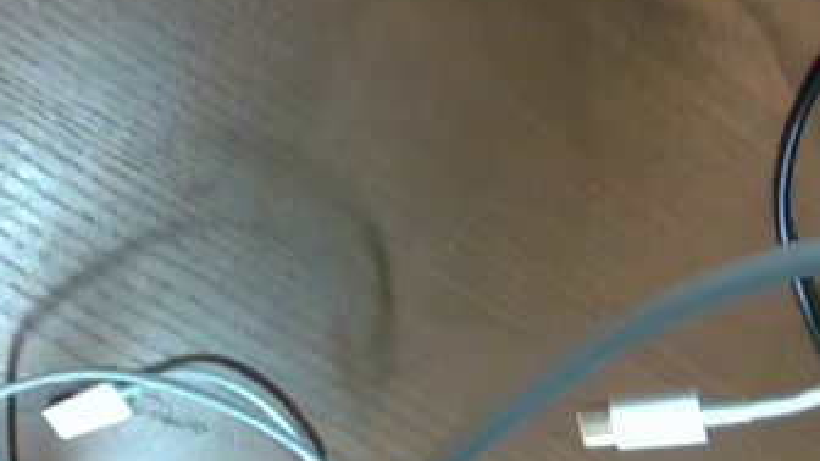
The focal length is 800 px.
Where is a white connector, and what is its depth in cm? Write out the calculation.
Location: (645, 423)
Edges: (582, 429), (703, 417)
Size in the image = sqrt((703 - 582)^2 + (429 - 417)^2) = 122 px
Real size ≈ 4.3 cm
Depth = focal length * real size / size in the image = 800 * 4.3 / 122 = 28.2 cm
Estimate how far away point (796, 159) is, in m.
0.236
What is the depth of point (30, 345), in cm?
25.0
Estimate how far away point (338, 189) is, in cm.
23.1
